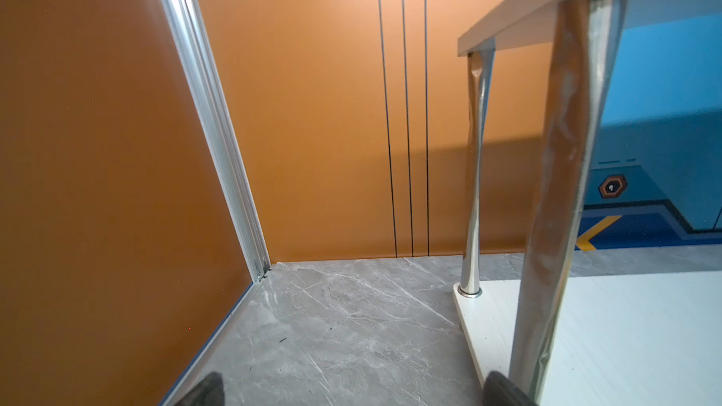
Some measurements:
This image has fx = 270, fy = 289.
How far ahead of the fingertips is the thin metal rod at (588, 20), measured along the gripper's pointing direction (inches)? Tell me briefly. The thin metal rod at (588, 20): 3.2 inches.
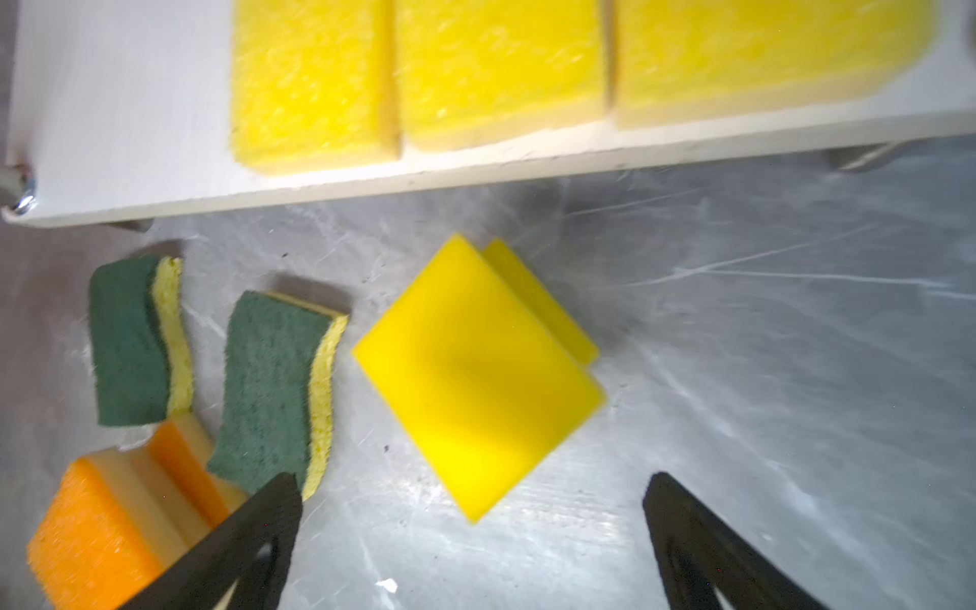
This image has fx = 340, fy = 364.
How far ahead of the fingertips is the green-topped sponge at (140, 350), measured along the gripper's pointing direction (inches)? Tell me briefly. The green-topped sponge at (140, 350): 5.4 inches.
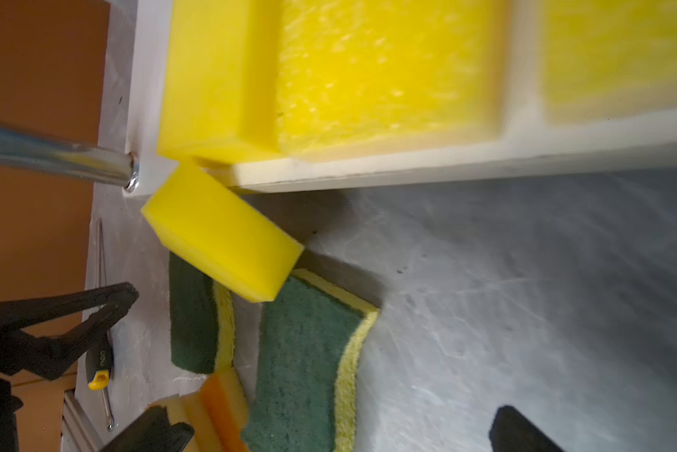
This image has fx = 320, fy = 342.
How far ahead of the fingertips is the green sponge at (318, 321), measured along the gripper's pointing direction (inches)? Tell me briefly. The green sponge at (318, 321): 3.0 inches.
